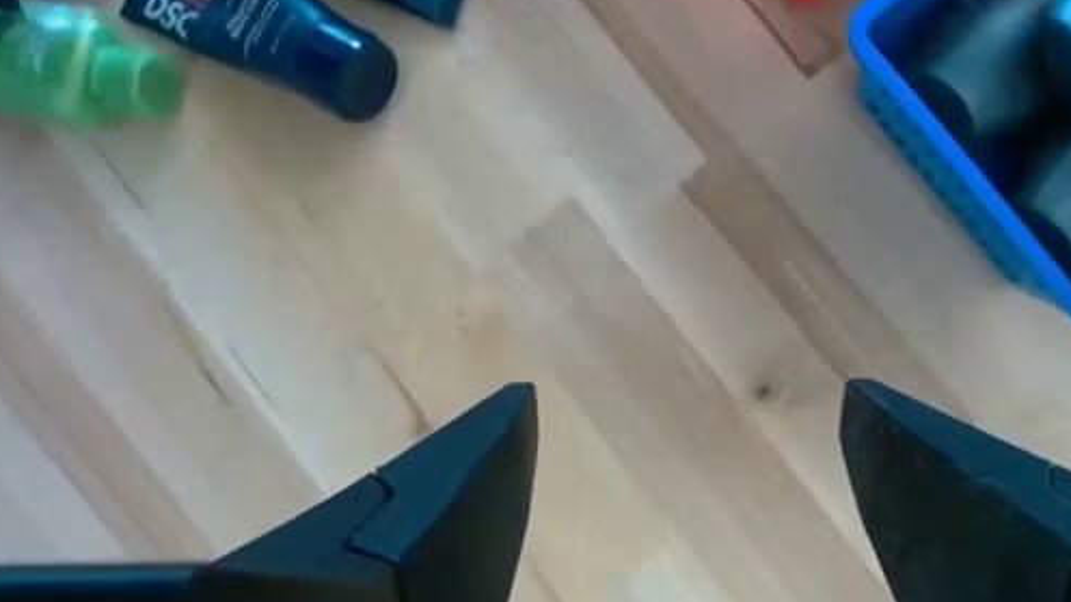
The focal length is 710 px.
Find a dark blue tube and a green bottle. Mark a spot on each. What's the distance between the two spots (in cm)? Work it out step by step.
Dark blue tube: pixel (217, 1), depth ≈ 23.3 cm
Green bottle: pixel (44, 65), depth ≈ 22.3 cm
Difference across the image ≈ 5.5 cm
Depth difference = 23.3 − 22.3 = 1.0 cm
Total distance = √(difference across the image² + depth difference²) = √(5.5² + 1.0²) = 5.6 cm
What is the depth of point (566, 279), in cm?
24.3
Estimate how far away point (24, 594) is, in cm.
3.4
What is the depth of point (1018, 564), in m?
0.072
